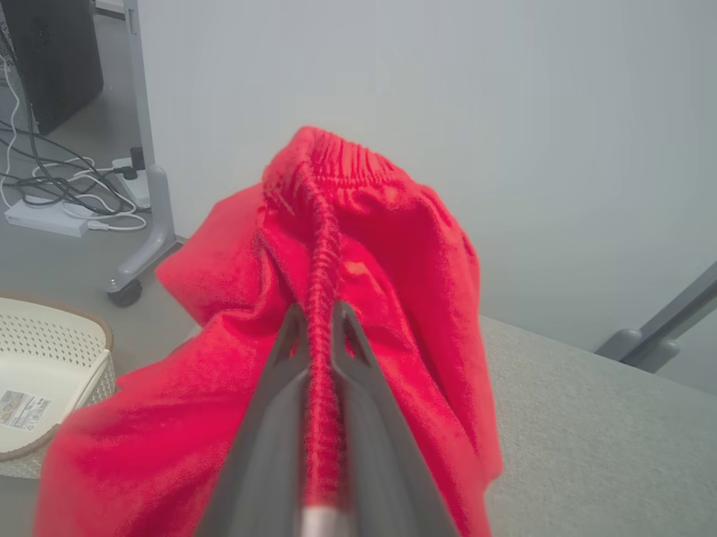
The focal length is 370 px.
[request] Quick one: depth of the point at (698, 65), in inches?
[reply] 16.7
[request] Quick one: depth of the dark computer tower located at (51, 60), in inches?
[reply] 40.5
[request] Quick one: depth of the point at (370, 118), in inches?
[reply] 21.3
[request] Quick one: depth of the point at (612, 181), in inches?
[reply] 20.5
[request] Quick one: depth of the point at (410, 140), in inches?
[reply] 21.5
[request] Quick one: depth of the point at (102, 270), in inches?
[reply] 28.9
